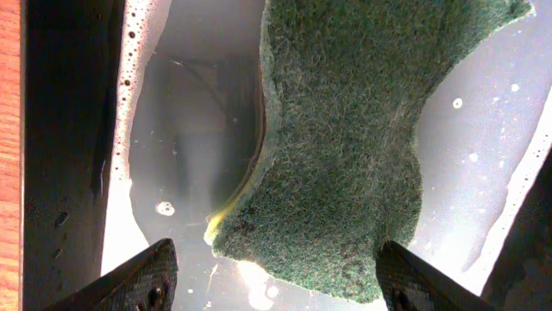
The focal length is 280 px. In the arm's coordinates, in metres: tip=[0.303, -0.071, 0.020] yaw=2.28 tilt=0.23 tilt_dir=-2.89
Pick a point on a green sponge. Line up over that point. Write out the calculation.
Green sponge: pixel (346, 148)
Going straight down, the gripper lands at: (276, 255)
Gap right in the picture ≈ 0.021 m
Gap up in the picture ≈ 0.037 m
Picture right, in the arm's axes = (cos(yaw), sin(yaw)) = (cos(2.28), sin(2.28)) = (-0.651, 0.759)
Picture up, in the arm's axes = (-sin(yaw), cos(yaw)) = (-0.759, -0.651)
Move = gap right * picture right + gap up * picture up = 0.021 * (-0.651, 0.759) + 0.037 * (-0.759, -0.651) = (-0.042, -0.008) m
Target = tip + move = (0.303, -0.071) + (-0.042, -0.008) = (0.261, -0.079) m
Length of the move = sqrt((-0.042)^2 + (-0.008)^2) = 0.043 m
Lined up before the move (within 0.02 m)? 0.043 >= 0.02, so no
